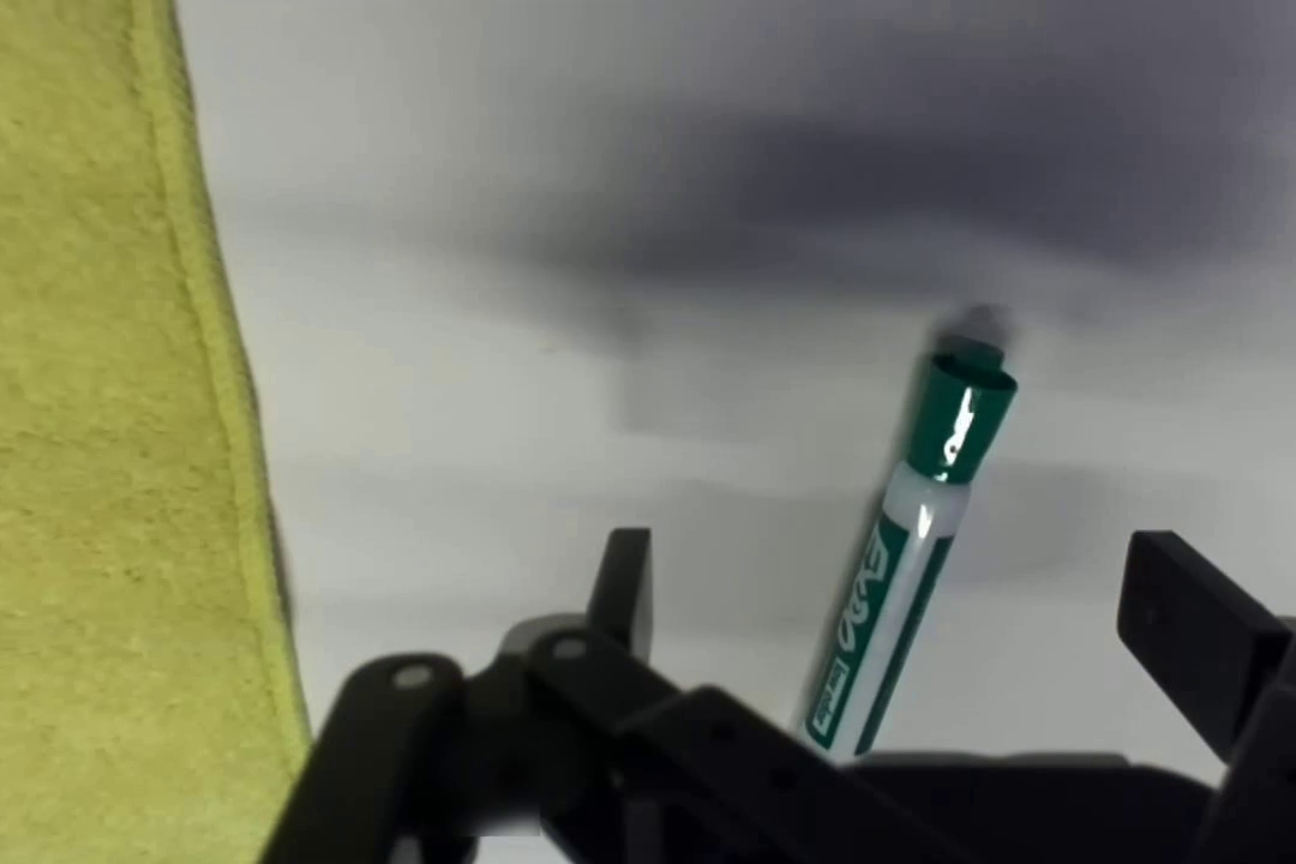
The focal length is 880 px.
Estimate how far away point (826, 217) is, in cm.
17.0
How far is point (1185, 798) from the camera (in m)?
0.090
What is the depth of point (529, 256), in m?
0.167
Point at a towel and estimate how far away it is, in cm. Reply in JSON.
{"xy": [130, 733], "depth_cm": 20.7}
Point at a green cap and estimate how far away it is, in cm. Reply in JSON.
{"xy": [967, 391], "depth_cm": 18.0}
